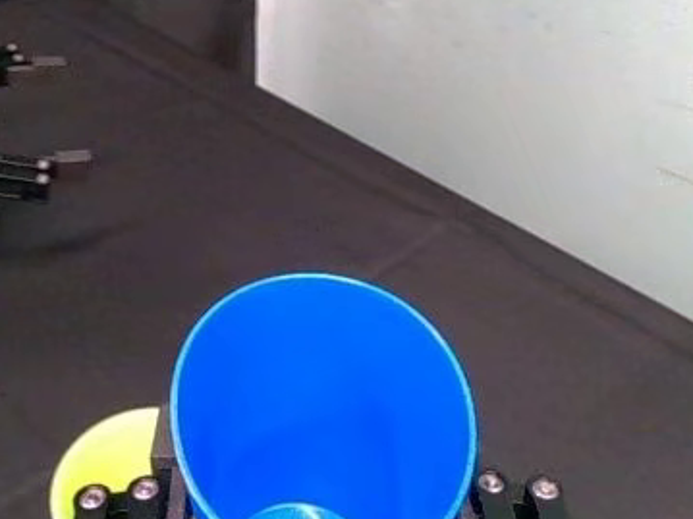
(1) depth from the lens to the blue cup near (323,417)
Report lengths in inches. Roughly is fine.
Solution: About 8 in.
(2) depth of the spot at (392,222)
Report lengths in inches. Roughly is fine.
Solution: About 21 in.
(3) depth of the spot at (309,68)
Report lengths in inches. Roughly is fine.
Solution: About 41 in.
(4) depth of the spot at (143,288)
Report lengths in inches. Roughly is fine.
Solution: About 18 in.
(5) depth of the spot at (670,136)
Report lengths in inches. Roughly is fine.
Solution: About 29 in.
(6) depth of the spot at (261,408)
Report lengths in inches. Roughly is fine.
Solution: About 7 in.
